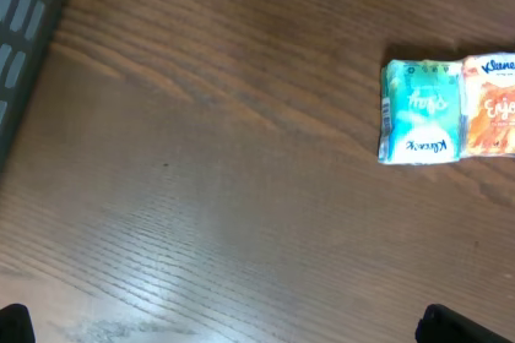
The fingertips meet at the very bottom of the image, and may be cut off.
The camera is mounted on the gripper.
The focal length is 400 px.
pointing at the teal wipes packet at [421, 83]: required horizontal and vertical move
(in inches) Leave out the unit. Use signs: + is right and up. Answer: [+5.6, +0.6]
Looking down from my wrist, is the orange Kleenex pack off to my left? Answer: no
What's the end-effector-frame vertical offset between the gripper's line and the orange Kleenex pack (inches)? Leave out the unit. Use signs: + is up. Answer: +0.8
